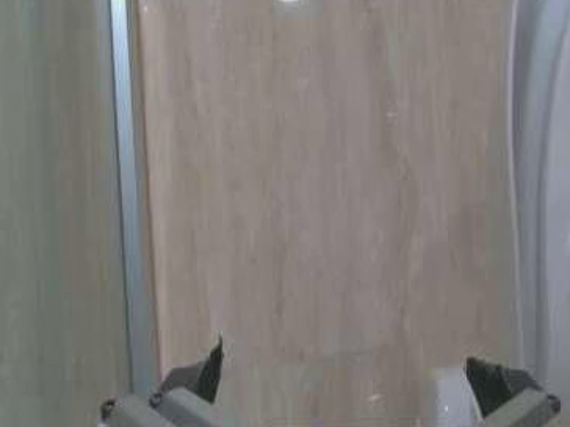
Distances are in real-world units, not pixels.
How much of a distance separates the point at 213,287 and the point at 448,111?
0.39 m

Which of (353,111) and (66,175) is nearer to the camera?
(66,175)

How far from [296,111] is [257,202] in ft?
0.37

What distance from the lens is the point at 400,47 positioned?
738 millimetres

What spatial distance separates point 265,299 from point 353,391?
0.15 meters

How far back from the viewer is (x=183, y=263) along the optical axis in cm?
72.2

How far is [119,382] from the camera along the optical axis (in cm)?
66.5

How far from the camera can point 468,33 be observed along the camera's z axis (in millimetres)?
737

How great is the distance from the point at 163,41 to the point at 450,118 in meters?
0.42

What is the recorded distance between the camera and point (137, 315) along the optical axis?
69.3 centimetres

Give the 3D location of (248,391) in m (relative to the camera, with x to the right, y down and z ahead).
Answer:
(-0.049, 0.183, 0.702)

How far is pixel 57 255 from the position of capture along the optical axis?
0.58m

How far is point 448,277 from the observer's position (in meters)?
0.70

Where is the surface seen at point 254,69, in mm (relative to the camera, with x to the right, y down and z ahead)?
(-43, -155, 743)

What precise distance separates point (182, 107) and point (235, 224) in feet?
0.49

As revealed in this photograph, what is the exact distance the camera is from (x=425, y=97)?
0.73 metres

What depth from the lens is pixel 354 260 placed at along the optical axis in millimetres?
711

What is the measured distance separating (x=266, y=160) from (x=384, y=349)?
25.8cm

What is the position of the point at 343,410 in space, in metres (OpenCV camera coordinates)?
(0.080, 0.201, 0.685)
